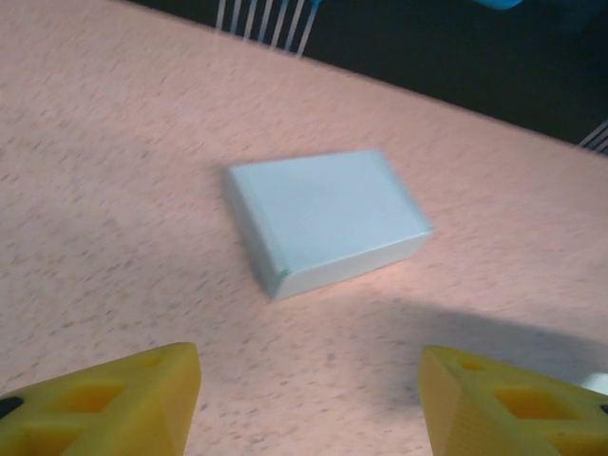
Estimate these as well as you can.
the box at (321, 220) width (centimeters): 11.0
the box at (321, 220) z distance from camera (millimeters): 290
